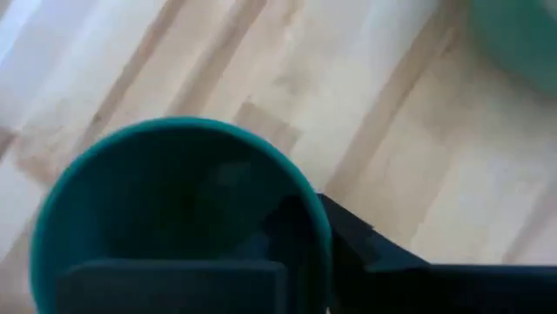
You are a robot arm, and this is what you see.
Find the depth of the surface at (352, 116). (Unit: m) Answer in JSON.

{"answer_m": 0.178}

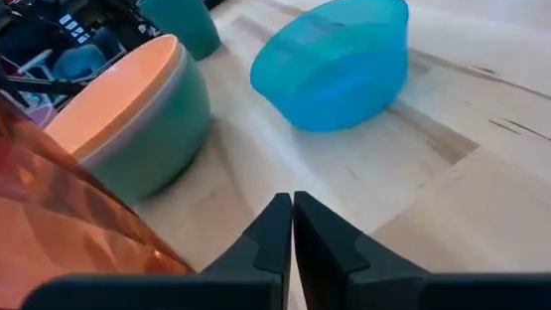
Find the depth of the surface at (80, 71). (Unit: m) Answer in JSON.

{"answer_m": 2.059}

